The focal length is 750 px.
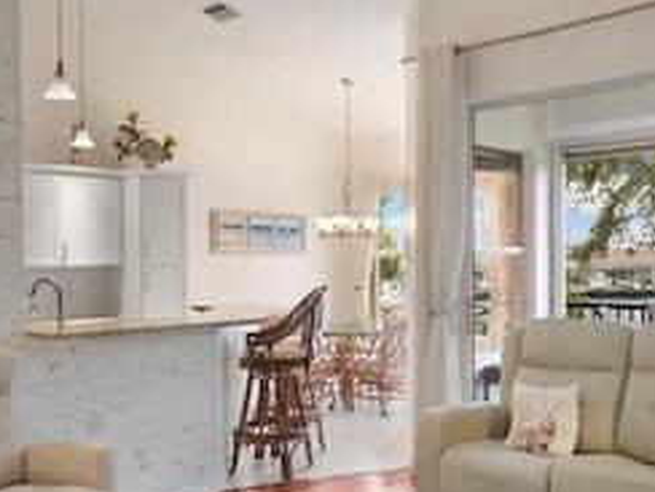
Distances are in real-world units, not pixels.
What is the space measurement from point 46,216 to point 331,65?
297cm

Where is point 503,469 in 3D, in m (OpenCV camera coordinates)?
(0.78, 0.98, 3.23)

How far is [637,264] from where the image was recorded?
442 centimetres

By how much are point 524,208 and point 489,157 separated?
421 mm

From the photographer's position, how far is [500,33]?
15.2 ft

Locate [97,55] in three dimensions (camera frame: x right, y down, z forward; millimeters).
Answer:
(-2087, -1751, 7127)

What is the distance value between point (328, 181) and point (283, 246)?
3.43 ft

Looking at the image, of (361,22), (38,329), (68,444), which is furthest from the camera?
(361,22)

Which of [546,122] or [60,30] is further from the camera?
[60,30]

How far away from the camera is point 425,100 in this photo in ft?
16.3

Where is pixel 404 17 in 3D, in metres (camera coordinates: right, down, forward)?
(0.63, -1.81, 5.99)

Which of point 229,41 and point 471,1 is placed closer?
point 471,1

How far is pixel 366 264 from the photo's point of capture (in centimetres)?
927

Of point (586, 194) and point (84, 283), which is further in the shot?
point (84, 283)

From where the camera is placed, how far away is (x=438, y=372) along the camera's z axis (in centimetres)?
486

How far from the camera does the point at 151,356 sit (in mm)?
4130

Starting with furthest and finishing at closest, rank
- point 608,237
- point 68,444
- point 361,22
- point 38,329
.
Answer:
point 361,22 → point 608,237 → point 38,329 → point 68,444

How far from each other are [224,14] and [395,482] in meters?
4.20

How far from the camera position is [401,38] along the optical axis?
6.57 metres

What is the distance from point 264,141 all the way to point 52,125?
89.8 inches

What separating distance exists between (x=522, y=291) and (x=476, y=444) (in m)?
1.78

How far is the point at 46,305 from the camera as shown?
6959 mm

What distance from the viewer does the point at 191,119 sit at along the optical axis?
7.75m
